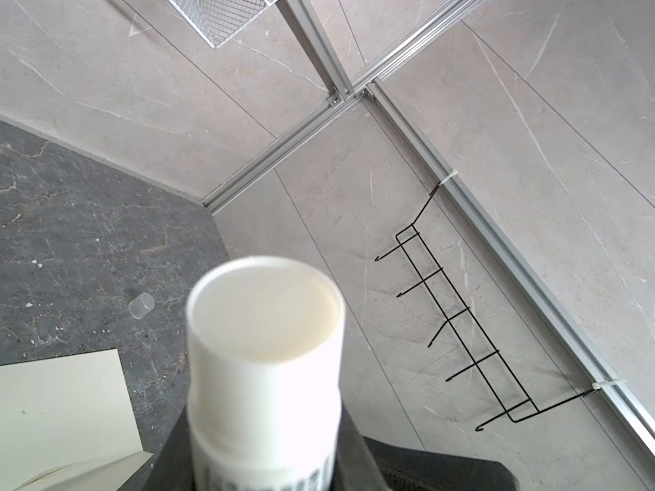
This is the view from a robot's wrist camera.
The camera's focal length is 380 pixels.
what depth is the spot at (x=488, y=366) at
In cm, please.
Approx. 72.7 cm.
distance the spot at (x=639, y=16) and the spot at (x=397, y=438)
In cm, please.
Approx. 81.4 cm.
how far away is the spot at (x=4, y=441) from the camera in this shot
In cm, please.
Approx. 29.5 cm.
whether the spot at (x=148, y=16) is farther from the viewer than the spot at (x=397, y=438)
No.
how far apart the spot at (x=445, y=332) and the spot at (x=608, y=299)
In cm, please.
Approx. 24.4 cm.
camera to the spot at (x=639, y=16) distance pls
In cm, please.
Approx. 72.5 cm.
